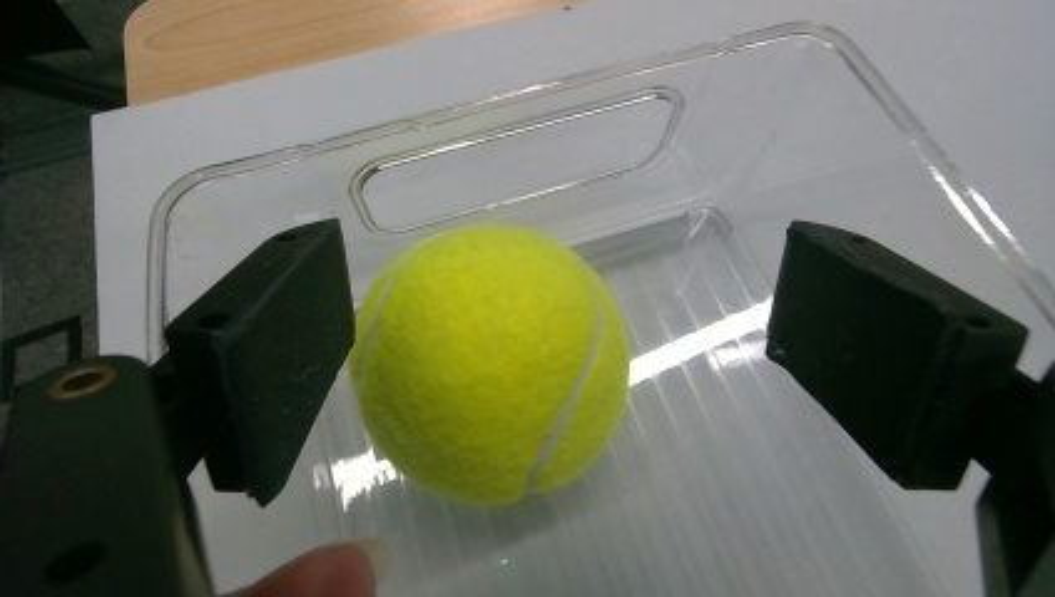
Along the viewing direction, how far away is the yellow-green tennis ball? No need to be exact.
around 111 mm

Let's figure out how wide the yellow-green tennis ball is. No need to be exact.
around 62 mm

